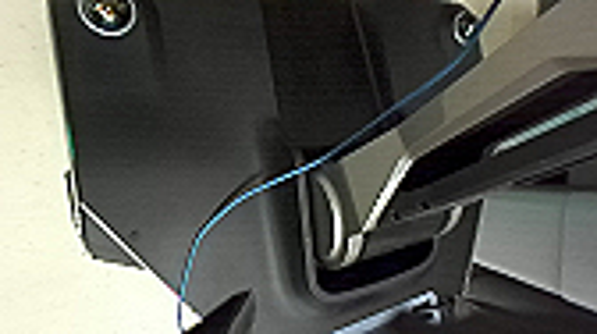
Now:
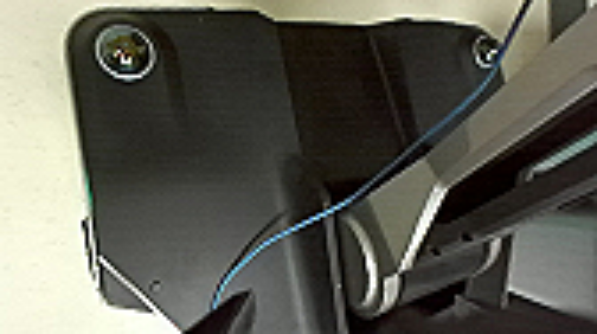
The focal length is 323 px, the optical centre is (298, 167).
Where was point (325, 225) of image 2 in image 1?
[297, 182]
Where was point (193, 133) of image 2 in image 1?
[173, 91]
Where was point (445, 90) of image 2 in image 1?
[424, 64]
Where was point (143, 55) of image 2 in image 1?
[125, 12]
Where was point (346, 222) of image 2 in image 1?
[318, 180]
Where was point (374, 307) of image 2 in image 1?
[341, 257]
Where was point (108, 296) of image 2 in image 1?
[90, 246]
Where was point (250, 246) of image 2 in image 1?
[227, 201]
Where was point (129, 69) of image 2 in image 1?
[111, 26]
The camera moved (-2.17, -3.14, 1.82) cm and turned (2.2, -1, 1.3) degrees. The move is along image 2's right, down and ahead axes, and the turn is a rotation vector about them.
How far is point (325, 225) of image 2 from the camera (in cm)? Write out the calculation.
Same point in image 1: (297, 182)
Lens distortion: small
Without the rotation = (297, 182) rotated by (-2.2, 1, -1.3) degrees = (303, 194)
Parallax in y = 194 - 225 = -31 px
Pixels from centre = 194 - 167 = 27 px
Depth = (focal length * move down - pixels from centre * move ahead) / parallax = (323 * (-3.14) - 27 * 1.82) / (-31) = (-1014.22 - 49.14) / (-31) = -1063.36 / (-31) = 34.3 cm
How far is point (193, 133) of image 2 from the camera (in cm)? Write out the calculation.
Same point in image 1: (173, 91)
Lens distortion: small
Without the rotation = (173, 91) rotated by (-2.2, 1, -1.3) degrees = (179, 107)
Parallax in y = 107 - 133 = -26 px
Pixels from centre = 107 - 167 = -60 px
Depth = (focal length * move down - pixels from centre * move ahead) / parallax = (323 * (-3.14) - (-60) * 1.82) / (-26) = (-1014.22 - (-109.2)) / (-26) = -905.02 / (-26) = 34.8 cm
